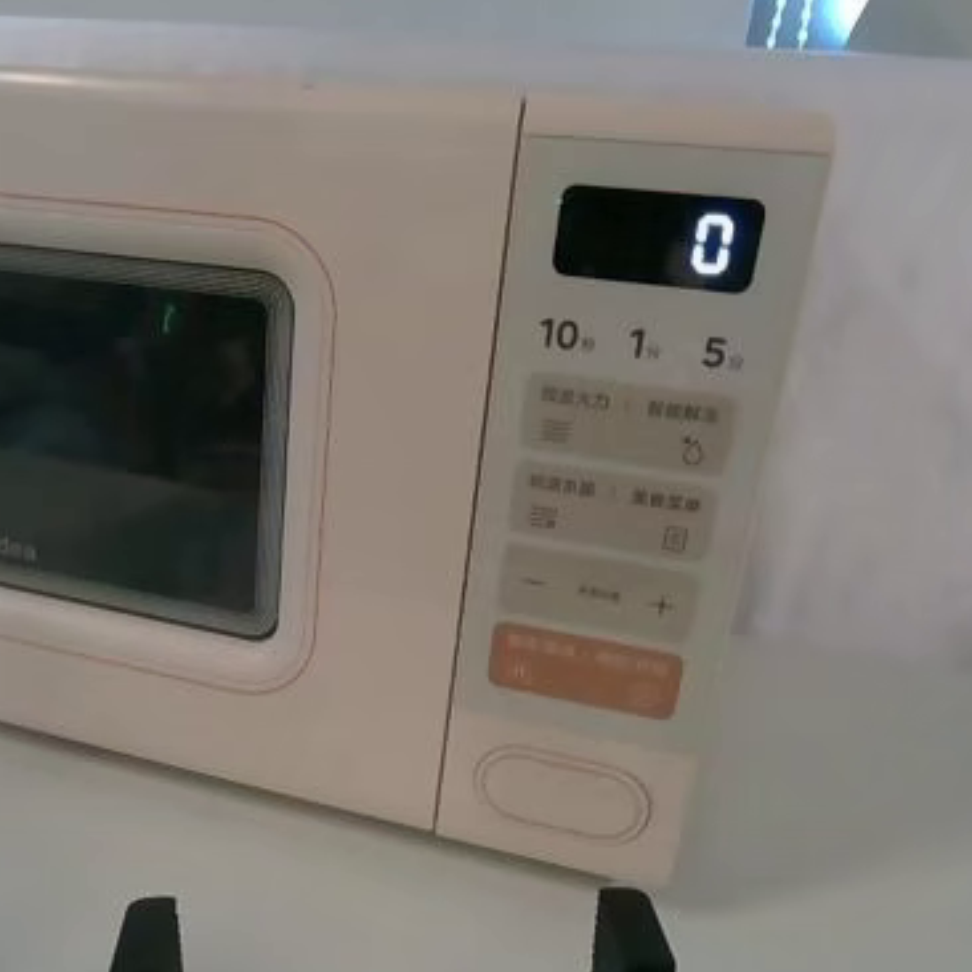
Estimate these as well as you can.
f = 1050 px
Give a pixel on the wide pill-shaped button, and its distance along the optical axis in meters.

(564, 792), 0.348 metres

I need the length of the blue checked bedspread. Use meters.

no blue checked bedspread in this image

